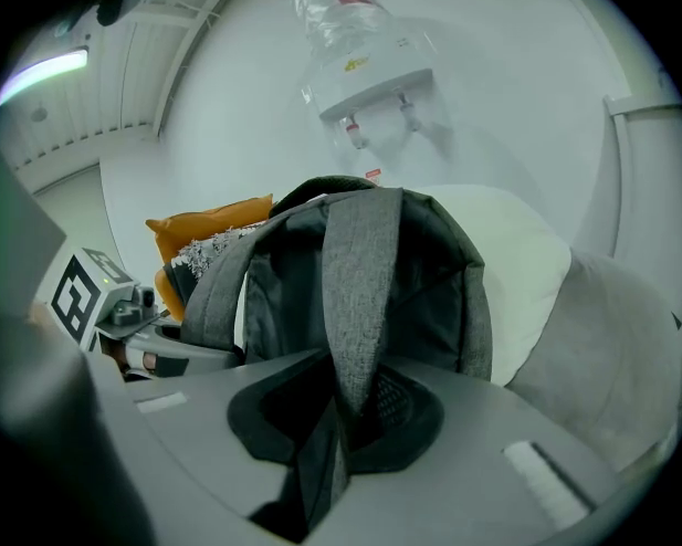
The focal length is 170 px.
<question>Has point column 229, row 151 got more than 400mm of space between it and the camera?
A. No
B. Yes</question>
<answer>B.</answer>
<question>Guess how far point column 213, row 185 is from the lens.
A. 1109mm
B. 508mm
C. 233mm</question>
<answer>A.</answer>
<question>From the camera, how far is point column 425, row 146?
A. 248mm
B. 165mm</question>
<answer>A.</answer>
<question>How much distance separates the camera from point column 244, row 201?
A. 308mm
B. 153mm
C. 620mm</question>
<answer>C.</answer>
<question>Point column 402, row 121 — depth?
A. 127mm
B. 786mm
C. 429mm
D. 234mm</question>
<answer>D.</answer>
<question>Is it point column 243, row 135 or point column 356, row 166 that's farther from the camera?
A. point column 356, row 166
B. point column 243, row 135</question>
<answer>B.</answer>
